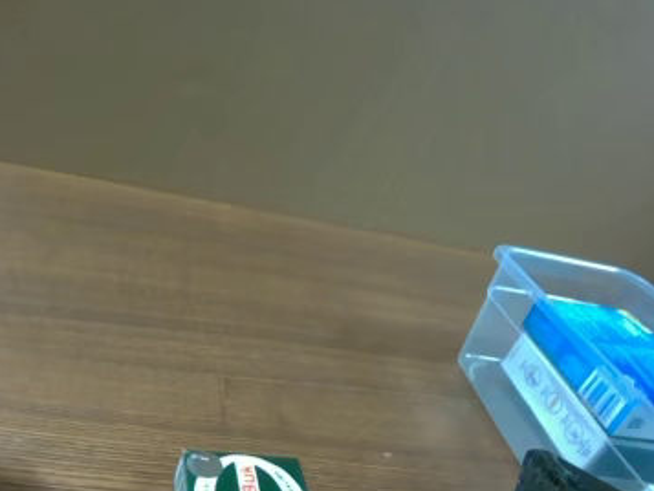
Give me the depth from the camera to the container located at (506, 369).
437 mm.
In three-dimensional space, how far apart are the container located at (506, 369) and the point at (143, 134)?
384 mm.
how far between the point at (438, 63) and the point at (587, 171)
222 mm.
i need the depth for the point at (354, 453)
360 mm.
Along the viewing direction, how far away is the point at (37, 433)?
288 mm.
